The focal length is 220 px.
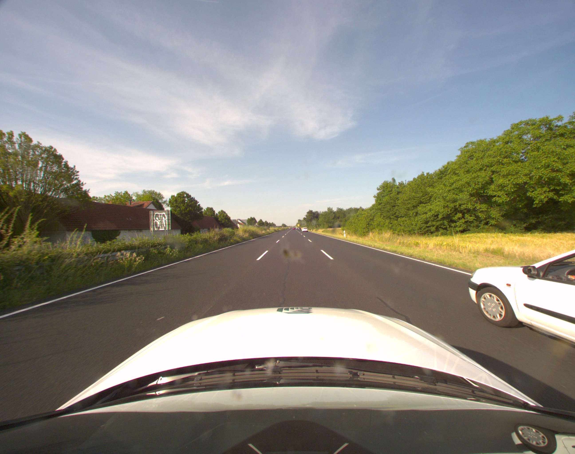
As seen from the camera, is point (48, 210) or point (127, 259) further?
point (48, 210)

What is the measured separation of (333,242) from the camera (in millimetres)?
20622

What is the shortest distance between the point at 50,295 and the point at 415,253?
13.6m

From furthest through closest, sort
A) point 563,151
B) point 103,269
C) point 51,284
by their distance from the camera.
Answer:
point 563,151 > point 103,269 > point 51,284

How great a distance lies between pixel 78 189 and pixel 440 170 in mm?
44814

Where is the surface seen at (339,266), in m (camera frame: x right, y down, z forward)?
(1.84, 1.55, 8.32)

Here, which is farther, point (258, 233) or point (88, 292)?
point (258, 233)

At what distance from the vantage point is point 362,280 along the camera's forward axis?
602 centimetres

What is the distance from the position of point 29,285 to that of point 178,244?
21.9 ft

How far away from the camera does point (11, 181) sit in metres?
20.2

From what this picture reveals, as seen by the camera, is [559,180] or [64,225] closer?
[559,180]

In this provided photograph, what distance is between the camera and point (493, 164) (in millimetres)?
21227

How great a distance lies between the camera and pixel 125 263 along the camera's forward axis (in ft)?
25.0

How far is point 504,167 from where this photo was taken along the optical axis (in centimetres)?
1786

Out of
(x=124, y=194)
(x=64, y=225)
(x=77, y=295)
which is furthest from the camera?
(x=124, y=194)

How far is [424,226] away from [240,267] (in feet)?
84.7

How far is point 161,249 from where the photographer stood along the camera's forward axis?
34.2ft

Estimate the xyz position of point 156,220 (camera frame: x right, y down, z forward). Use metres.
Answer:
(-19.49, -0.83, 31.11)

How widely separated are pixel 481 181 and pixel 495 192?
5.18ft

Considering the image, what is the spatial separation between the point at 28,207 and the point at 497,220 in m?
46.4

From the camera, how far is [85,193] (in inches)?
891

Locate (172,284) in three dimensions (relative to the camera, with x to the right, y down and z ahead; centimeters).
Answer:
(-331, 161, 596)

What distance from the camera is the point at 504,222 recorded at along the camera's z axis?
22.5 meters
